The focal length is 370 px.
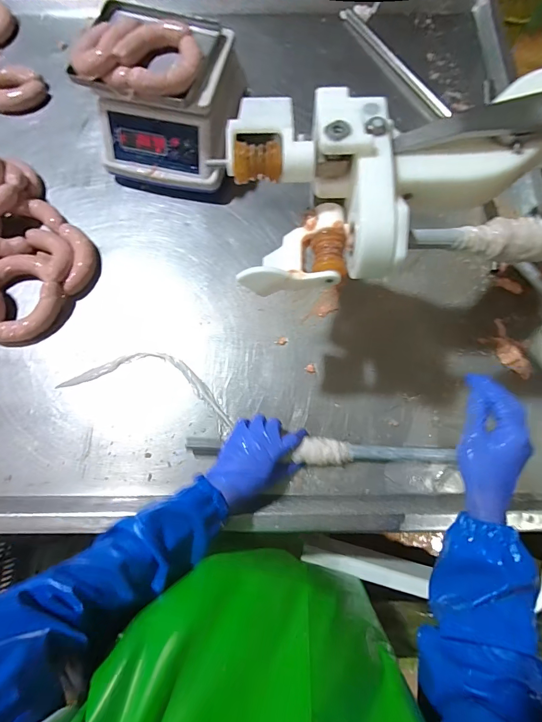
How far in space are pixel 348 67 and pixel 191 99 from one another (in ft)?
1.44

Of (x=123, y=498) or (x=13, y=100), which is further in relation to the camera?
(x=13, y=100)

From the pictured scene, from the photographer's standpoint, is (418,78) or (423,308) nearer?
(423,308)

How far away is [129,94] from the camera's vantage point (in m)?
0.58

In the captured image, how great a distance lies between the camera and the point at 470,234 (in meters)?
0.37

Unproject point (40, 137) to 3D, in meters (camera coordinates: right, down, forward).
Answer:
(-0.478, -0.462, 0.757)

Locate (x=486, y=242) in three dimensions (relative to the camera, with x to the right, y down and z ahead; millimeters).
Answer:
(219, -120, 372)

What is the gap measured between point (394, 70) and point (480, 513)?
0.88 metres

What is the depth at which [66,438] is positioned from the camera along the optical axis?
58.5 centimetres

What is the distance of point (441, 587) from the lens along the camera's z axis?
397mm

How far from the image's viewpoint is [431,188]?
38.9cm

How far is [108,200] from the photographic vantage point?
2.358ft

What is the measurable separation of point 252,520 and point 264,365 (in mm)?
242

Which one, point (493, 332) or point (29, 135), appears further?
point (29, 135)

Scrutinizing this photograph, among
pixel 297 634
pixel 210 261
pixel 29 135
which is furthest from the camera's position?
pixel 29 135

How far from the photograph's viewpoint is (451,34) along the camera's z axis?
83.4 cm

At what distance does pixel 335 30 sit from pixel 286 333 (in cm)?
75.0

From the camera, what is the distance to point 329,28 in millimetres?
845

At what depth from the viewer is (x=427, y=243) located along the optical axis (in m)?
0.38

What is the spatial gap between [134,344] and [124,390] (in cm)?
8.5

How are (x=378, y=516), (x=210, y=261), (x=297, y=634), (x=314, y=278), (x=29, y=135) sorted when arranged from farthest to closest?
(x=29, y=135)
(x=210, y=261)
(x=378, y=516)
(x=314, y=278)
(x=297, y=634)

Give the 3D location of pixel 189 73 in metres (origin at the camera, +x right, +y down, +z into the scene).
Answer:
(-0.128, -0.452, 0.574)

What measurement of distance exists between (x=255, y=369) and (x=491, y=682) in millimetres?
458
